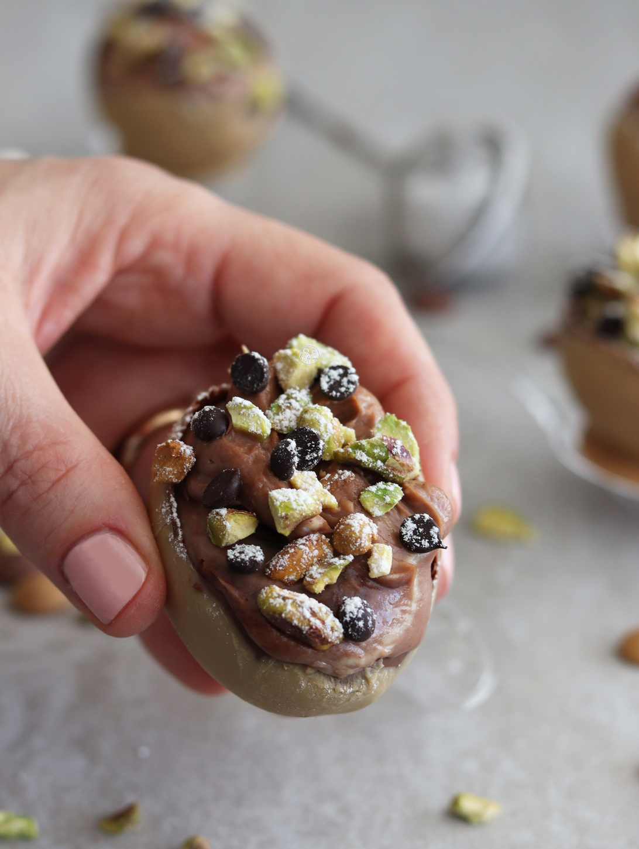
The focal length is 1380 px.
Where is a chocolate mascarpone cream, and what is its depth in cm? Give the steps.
Pixel: (347, 488)
Endpoints: (192, 409), (413, 646)
Span in the image = √((413 - 192)² + (646 - 409)²) = 324 px
Physical span ≈ 4.8 cm
Depth = focal length · physical span / span in the image = 1380 · 4.8 / 324 = 20.4 cm
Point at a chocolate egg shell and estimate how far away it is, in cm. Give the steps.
Pixel: (236, 646)
Endpoints: (147, 503), (345, 712)
Span in the image = √((345 - 147)² + (712 - 503)²) = 288 px
Physical span ≈ 4.3 cm
Depth = focal length · physical span / span in the image = 1380 · 4.3 / 288 = 20.6 cm
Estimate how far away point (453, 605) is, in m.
0.304
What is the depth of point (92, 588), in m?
0.209
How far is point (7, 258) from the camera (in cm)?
24.3
